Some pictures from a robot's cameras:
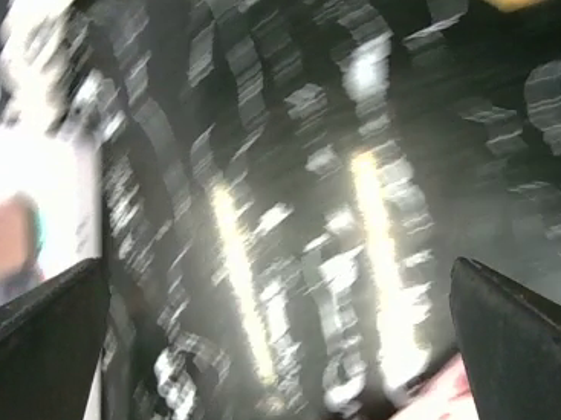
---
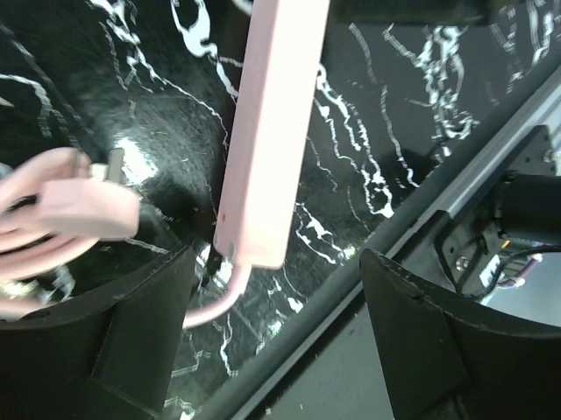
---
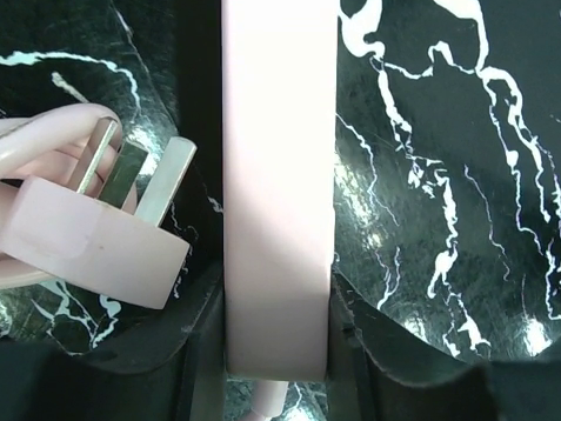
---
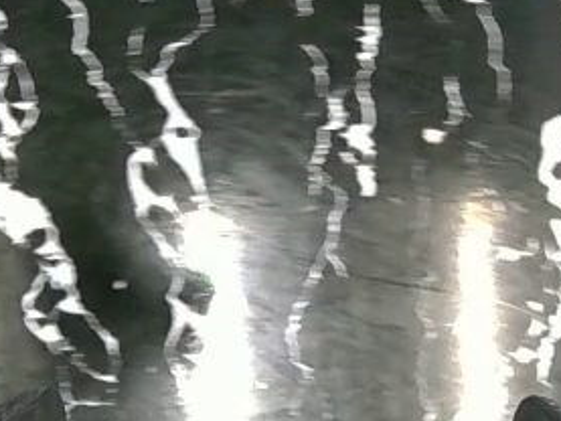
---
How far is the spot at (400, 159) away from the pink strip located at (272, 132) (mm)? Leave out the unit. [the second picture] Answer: 144
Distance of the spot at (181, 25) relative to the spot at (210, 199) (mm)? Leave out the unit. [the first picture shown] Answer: 102
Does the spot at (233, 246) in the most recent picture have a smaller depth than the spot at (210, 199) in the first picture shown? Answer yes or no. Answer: yes
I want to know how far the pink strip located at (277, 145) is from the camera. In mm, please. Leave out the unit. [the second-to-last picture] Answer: 113
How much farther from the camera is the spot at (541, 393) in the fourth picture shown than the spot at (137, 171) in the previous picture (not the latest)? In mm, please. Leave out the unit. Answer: 200
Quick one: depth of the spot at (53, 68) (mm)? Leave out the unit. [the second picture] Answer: 156
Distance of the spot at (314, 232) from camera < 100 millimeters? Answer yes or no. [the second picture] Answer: no
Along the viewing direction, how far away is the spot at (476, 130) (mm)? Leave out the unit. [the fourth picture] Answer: 315
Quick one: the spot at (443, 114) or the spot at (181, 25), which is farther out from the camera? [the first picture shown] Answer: spot at (181, 25)
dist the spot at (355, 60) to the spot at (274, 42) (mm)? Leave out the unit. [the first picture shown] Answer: 47
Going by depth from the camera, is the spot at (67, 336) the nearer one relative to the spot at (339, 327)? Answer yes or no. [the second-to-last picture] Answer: no
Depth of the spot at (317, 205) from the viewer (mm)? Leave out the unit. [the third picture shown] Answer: 116
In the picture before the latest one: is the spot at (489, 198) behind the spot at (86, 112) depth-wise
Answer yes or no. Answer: yes
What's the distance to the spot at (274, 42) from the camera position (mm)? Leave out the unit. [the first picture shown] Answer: 315
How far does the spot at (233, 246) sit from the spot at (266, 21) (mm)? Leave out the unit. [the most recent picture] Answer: 81
